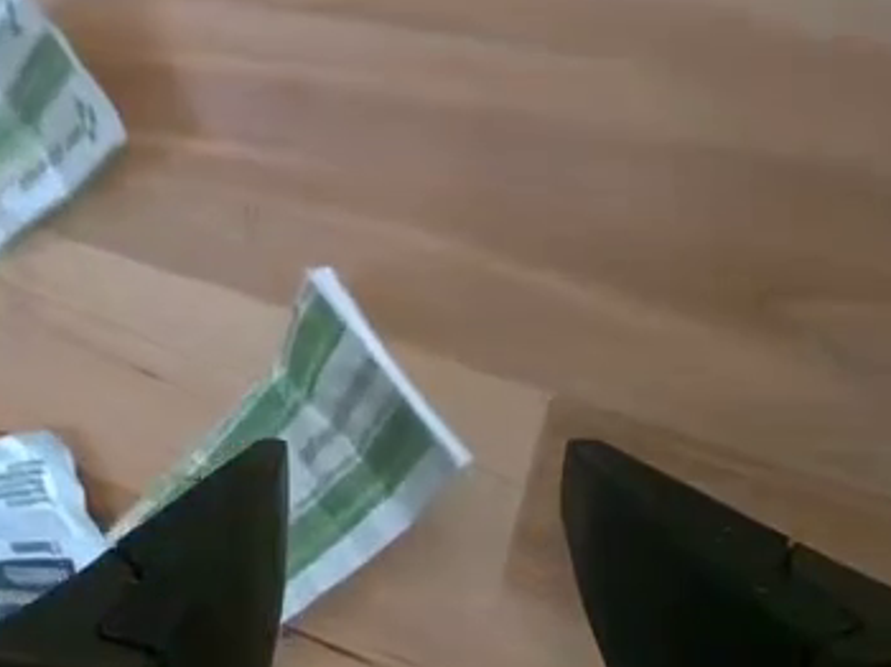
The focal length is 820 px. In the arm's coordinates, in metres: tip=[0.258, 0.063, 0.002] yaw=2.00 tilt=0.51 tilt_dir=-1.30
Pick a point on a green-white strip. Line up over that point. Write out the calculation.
Green-white strip: pixel (332, 444)
Spot straight below the gripper: (473, 437)
Error right in the image: about -0.022 m
Error up in the image: about -0.004 m
Image right, in the arm's axes = (cos(yaw), sin(yaw)) = (cos(2.00), sin(2.00)) = (-0.416, 0.909)
Image up, in the arm's axes = (-sin(yaw), cos(yaw)) = (-0.909, -0.416)
Move = error right * image right + error up * image up = -0.022 * (-0.416, 0.909) + (-0.004) * (-0.909, -0.416) = (0.013, -0.018) m
New position = tip + move = (0.258, 0.063) + (0.013, -0.018) = (0.271, 0.045) m
Distance to move = sqrt(0.013^2 + (-0.018)^2) = 0.022 m
Lined up to begin with (within 0.02 m)? 0.022 >= 0.02, so no
